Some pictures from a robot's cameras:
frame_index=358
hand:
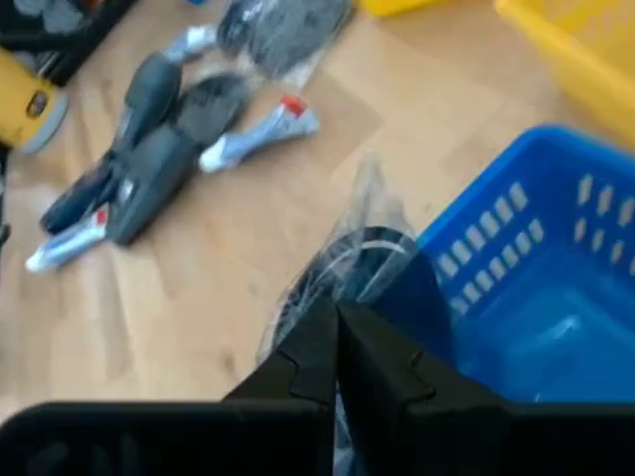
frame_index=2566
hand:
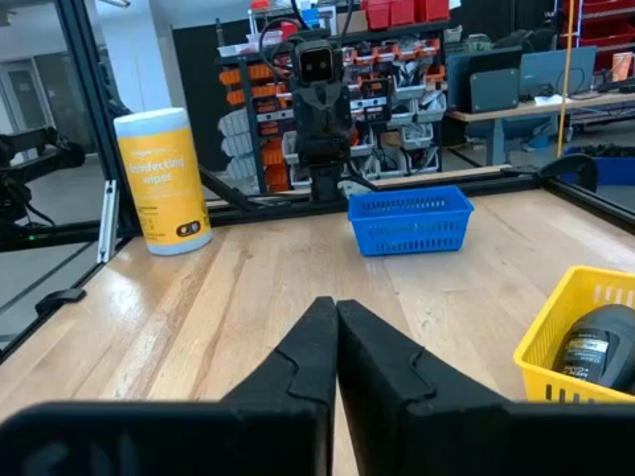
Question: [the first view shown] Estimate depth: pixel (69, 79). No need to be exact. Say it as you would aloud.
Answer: Sixty-four centimetres.

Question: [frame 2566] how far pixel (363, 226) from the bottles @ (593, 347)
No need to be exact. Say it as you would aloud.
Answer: Twenty-eight centimetres.

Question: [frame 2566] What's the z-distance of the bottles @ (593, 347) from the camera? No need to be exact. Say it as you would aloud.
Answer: Thirty centimetres.

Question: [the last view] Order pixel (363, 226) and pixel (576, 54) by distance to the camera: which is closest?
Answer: Pixel (363, 226).

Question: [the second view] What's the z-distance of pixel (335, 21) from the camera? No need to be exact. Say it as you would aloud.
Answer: Two hundred one centimetres.

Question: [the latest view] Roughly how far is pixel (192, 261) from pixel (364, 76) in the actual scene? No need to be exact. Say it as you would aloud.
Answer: One hundred sixty-five centimetres.

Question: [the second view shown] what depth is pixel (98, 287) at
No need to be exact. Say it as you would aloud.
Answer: Fifty-seven centimetres.

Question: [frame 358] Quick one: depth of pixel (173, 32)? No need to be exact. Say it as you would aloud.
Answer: Forty-nine centimetres.

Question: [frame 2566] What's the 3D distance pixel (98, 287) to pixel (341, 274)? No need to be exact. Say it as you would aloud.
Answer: Thirty-three centimetres.

